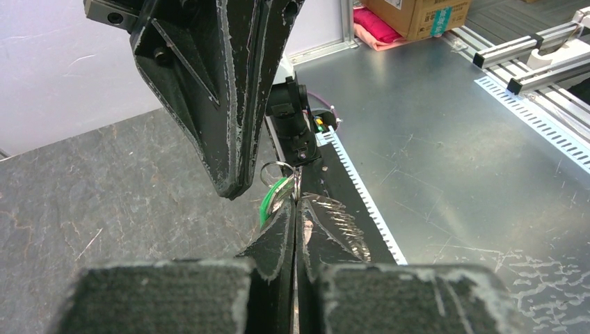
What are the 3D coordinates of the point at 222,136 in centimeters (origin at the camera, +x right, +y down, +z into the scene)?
(-3.1, -1.3, 12.2)

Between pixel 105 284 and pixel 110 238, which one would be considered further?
pixel 110 238

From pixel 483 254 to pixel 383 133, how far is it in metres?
0.282

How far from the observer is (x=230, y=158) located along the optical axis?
0.398 ft

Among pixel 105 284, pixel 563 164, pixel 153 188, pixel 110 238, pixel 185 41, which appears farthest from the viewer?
pixel 153 188

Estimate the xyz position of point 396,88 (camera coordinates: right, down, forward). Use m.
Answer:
(0.225, -0.186, 0.697)

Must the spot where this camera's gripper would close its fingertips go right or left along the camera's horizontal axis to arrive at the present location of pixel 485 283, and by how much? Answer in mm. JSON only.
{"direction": "right", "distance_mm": 22}

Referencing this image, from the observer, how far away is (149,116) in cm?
79.9

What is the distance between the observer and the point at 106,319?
30 millimetres

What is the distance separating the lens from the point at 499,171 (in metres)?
0.512

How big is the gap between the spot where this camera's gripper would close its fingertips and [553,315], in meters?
0.421

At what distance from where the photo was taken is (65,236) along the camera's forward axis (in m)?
0.585

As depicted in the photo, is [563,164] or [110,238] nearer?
[563,164]

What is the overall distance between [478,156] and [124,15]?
0.573 meters

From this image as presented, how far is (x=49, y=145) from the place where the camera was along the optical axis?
79.3 cm

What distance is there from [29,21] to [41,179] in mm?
348

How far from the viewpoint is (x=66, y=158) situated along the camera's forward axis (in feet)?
2.442

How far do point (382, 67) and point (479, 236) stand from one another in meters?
0.475

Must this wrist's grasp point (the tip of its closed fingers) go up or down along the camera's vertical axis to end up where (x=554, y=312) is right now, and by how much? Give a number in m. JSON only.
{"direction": "down", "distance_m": 0.162}

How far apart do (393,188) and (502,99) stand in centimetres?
32.7

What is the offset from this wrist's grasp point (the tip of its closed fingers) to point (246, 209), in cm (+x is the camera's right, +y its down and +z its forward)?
(-9.6, 5.8, 40.5)

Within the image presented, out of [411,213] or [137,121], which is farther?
[137,121]

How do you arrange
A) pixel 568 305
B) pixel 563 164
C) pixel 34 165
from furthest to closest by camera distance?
pixel 34 165
pixel 563 164
pixel 568 305

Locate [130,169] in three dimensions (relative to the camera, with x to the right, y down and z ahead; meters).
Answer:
(-0.384, 0.003, 0.677)

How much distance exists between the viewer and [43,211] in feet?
2.099

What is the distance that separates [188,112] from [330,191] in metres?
0.427

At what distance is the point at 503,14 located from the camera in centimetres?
238.5
